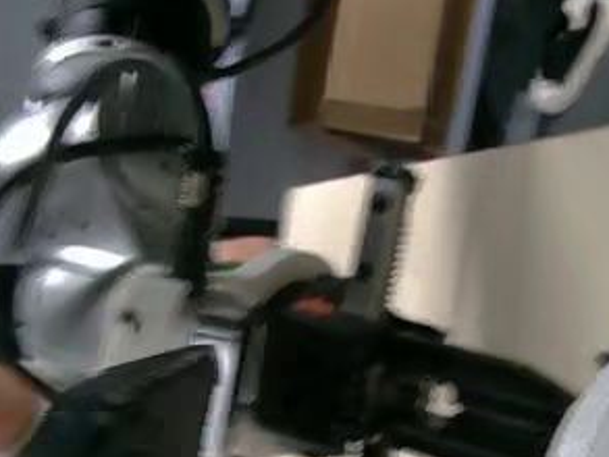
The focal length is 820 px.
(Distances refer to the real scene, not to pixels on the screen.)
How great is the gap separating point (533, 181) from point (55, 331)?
0.18 metres

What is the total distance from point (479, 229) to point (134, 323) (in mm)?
191

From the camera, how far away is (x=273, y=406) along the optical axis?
221mm

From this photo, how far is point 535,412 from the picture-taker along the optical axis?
21.6 centimetres

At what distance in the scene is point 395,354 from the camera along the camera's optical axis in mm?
222

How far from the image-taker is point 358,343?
21.2cm

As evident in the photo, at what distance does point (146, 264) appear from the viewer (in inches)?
10.15

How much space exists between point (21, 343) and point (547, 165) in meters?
0.19

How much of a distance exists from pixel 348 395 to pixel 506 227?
0.440 feet

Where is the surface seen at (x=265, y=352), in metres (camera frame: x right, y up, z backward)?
(-0.010, -0.033, -0.219)

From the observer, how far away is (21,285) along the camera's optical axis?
0.881 ft

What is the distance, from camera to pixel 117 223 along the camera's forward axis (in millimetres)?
262

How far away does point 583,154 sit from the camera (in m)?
0.28

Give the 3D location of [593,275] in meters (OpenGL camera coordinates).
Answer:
(0.094, -0.015, -0.255)

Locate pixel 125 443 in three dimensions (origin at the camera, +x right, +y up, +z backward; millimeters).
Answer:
(-15, -19, -73)

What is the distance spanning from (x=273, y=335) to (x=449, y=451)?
6.0 cm

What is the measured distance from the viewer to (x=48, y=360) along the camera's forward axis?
26.7cm
